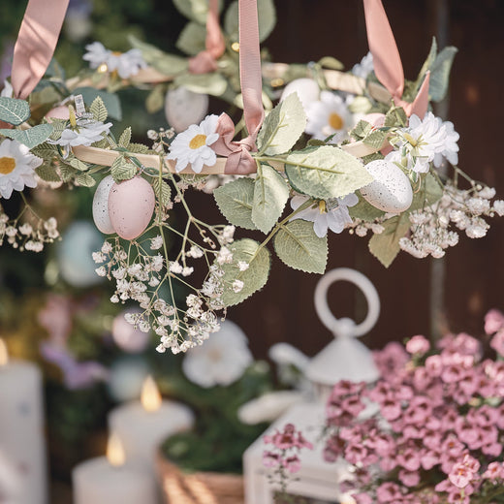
The image puts the ribbon knot seen at (235, 148) at a depth of 532 millimeters.
The span of the green leaf seen at (326, 172) from edge to edge is 28 millimeters.
As the crow flies, the ribbon knot seen at (235, 148) to the white blurred flower seen at (219, 358) is 421 millimeters.
